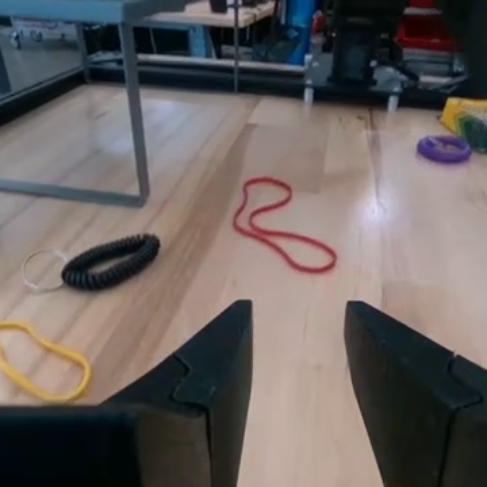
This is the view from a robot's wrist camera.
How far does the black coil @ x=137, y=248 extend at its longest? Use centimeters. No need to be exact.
6
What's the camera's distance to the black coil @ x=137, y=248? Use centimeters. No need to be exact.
28
